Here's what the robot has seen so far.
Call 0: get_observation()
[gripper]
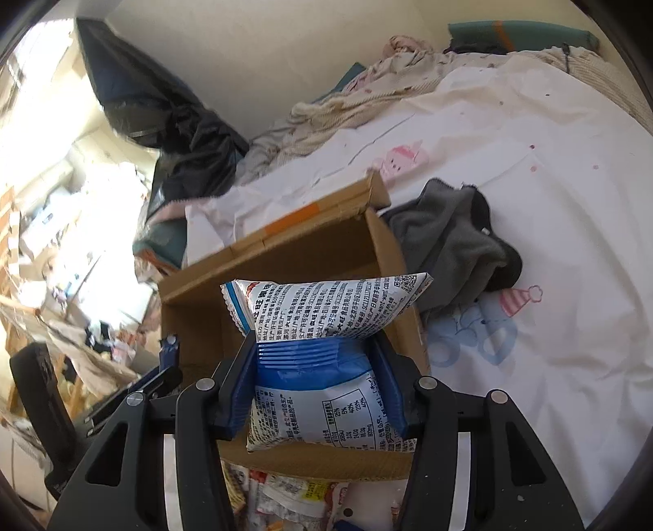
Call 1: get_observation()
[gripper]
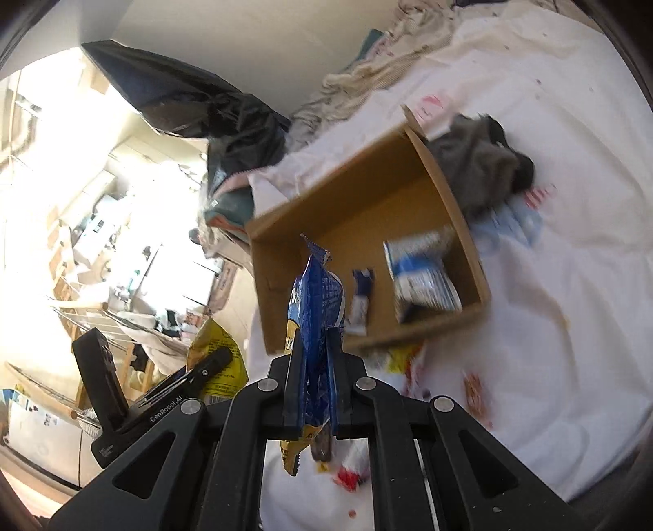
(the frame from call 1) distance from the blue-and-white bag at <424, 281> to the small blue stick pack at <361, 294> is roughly 11 cm
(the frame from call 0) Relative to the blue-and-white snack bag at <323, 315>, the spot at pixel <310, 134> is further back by 75 cm.
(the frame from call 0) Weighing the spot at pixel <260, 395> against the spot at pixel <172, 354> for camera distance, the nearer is the spot at pixel <260, 395>.
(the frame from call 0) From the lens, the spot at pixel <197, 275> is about 35 cm away.
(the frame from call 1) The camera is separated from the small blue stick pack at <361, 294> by 33 cm.
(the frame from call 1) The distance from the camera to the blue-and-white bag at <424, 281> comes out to 23 cm.
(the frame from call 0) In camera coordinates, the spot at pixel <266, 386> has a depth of 9 cm.
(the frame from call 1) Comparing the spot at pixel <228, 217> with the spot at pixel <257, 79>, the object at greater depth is the spot at pixel <257, 79>.
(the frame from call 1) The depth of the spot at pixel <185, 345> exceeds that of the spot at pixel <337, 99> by 46 cm.
